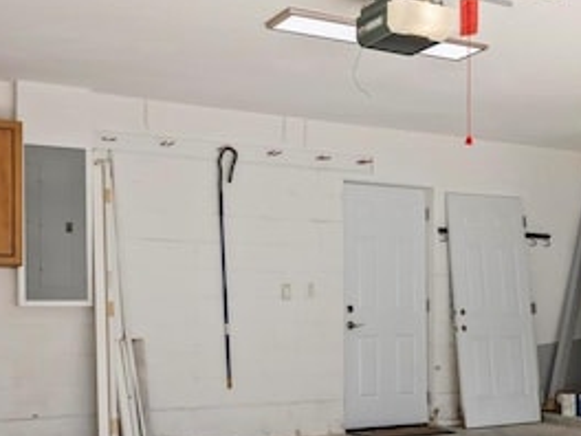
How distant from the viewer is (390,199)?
8534 mm

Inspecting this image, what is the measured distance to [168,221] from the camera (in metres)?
7.54

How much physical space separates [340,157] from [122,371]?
2.72 m

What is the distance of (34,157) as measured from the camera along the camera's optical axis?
7.16 m

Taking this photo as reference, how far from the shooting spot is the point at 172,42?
604 cm

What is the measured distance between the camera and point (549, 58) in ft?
19.6

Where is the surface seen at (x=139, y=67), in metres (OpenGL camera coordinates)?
(-1.02, 1.03, -6.66)

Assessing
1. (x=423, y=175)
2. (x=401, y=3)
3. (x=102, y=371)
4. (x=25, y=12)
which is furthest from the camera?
(x=423, y=175)

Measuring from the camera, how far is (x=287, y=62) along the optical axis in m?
6.37

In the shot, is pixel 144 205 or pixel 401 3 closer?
pixel 401 3

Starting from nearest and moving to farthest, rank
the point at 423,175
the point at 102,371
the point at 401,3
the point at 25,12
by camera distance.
the point at 401,3 < the point at 25,12 < the point at 102,371 < the point at 423,175

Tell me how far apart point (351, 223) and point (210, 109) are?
1604 millimetres

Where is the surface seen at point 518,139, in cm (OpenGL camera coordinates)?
(228, 79, -894)

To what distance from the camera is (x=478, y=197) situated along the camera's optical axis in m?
8.89

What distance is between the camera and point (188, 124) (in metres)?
7.74

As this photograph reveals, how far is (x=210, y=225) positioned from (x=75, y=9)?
8.52ft

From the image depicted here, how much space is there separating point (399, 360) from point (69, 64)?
151 inches

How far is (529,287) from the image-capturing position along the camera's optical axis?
8.95 meters

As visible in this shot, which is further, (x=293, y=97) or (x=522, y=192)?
(x=522, y=192)

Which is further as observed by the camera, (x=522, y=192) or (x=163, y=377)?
(x=522, y=192)

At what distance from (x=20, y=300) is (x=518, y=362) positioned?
459 centimetres

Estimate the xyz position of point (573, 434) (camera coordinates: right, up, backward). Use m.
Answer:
(2.49, -1.91, -7.61)

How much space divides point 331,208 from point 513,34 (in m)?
3.03
